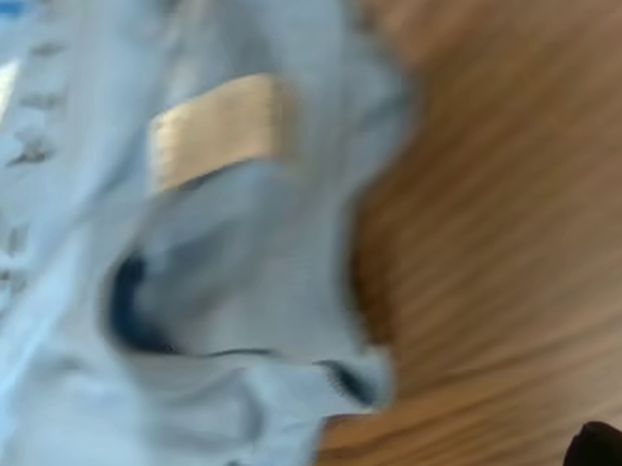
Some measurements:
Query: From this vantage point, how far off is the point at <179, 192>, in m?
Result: I'd say 0.179 m.
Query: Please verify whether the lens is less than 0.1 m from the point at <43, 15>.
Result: no
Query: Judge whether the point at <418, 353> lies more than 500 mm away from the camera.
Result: no
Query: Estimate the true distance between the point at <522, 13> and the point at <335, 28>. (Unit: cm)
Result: Roughly 5.3 cm.
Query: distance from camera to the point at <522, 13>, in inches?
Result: 6.7 in, roughly.
